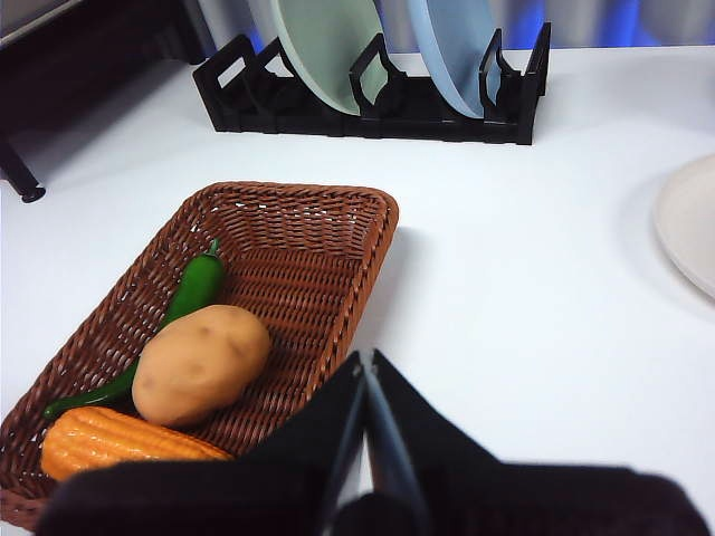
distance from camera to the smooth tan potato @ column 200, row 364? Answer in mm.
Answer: 307 mm
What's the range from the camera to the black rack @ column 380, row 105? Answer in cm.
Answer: 60.4 cm
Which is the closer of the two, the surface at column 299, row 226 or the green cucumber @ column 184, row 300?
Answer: The green cucumber @ column 184, row 300
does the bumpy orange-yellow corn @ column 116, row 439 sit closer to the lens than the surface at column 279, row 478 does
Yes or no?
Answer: No
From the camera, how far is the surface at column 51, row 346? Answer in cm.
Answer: 44.1 cm
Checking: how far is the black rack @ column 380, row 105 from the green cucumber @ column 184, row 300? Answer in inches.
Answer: 13.6 in
